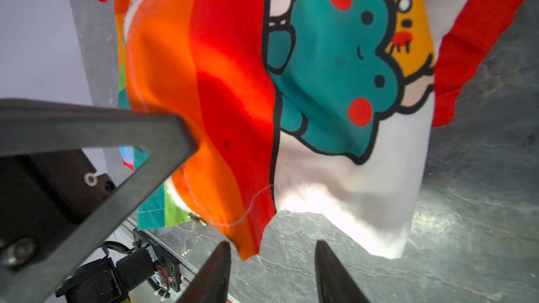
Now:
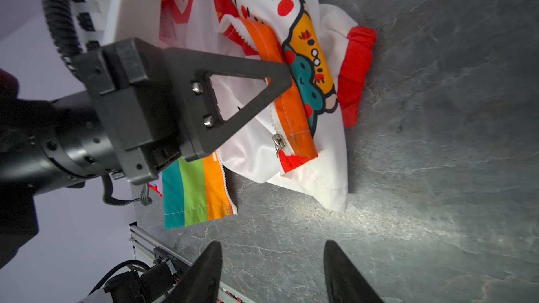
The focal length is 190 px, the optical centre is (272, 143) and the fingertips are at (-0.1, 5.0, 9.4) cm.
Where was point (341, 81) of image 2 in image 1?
[447, 46]
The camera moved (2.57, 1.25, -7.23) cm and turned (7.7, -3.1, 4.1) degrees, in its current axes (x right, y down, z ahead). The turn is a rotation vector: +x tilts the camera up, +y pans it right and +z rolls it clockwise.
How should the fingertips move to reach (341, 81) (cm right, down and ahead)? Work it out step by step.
Match in image 1: (447, 46)
Lens distortion: small
Without the rotation = (447, 46) rotated by (-7.7, 3.1, -4.1) degrees = (448, 60)
Parallax in x = 448 - 341 = 107 px
Pixels from centre = 448 - 272 = 176 px
Depth = (focal length * move right - pixels from centre * move ahead) / parallax = (190 * 2.57 - 176 * (-7.23)) / 107 = (488.3 - (-1272.48)) / 107 = 1760.78 / 107 = 16.5 cm
Right of the camera: about 5.9 cm
Down from the camera: about -5.0 cm
Offset = (right, down, depth) - fingertips = (5.9, -5.0, 16.5) - (-0.1, 5.0, 9.4) = (6.0, -10.0, 7.1) cm
Between the fingers? no
